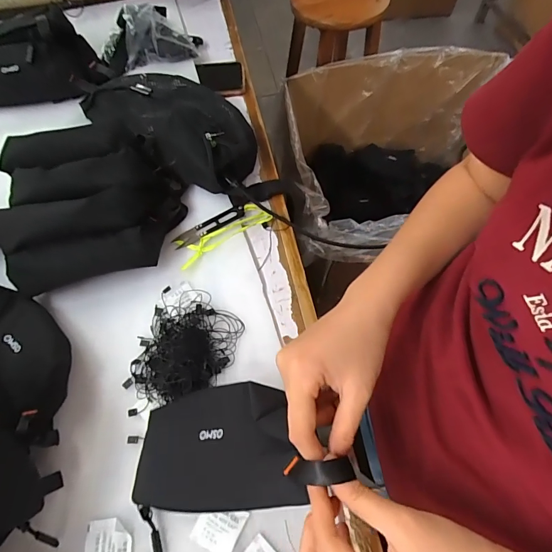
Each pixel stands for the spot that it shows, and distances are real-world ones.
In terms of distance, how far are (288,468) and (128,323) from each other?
0.263 meters

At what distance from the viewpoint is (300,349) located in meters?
0.262

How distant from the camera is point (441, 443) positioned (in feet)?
0.926

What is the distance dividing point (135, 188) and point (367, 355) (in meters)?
0.343

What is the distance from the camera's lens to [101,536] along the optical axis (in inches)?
13.11

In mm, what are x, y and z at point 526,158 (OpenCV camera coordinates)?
(168, -79, 244)

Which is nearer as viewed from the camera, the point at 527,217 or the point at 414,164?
the point at 527,217

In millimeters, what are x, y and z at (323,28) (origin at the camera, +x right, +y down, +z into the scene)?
(137, -717, 1055)

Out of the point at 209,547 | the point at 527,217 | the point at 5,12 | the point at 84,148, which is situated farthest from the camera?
the point at 5,12

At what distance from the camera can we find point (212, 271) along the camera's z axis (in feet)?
1.497

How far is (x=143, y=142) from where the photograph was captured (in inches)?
19.64

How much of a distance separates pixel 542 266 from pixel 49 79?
2.288 ft

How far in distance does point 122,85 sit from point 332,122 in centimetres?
66.8

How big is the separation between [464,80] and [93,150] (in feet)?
3.214

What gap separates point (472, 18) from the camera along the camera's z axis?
2.071 m

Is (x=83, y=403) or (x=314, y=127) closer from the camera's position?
(x=83, y=403)

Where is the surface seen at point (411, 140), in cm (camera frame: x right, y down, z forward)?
(42.2, -42.2, 113.8)

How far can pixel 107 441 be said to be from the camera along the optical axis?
1.231ft

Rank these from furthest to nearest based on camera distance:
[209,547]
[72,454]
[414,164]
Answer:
[414,164] → [72,454] → [209,547]

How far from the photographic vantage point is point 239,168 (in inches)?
19.72

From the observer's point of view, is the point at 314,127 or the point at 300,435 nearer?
the point at 300,435

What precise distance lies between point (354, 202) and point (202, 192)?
2.478 feet

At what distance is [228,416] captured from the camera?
1.049 feet
